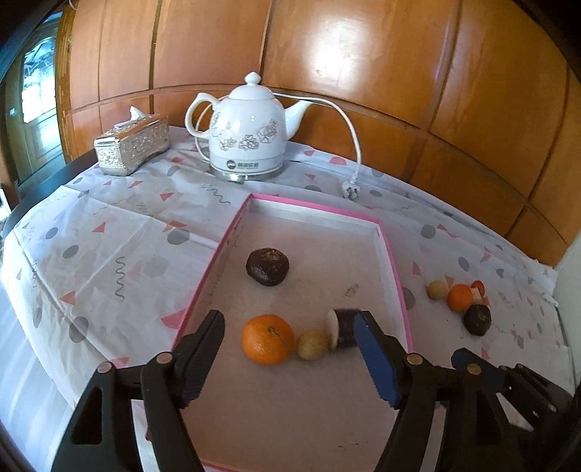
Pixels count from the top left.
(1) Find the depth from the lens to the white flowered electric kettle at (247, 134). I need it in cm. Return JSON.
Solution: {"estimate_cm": 32.3}
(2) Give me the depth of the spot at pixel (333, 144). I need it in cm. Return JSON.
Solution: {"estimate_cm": 46.1}
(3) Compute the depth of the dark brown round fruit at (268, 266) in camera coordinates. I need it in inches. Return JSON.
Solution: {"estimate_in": 8.4}
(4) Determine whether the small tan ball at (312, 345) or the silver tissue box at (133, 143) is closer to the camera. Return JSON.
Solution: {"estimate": "small tan ball"}
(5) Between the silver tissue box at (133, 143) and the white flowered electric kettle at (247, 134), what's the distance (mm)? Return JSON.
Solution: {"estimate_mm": 268}
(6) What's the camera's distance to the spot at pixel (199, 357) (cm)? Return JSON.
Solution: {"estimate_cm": 7.7}
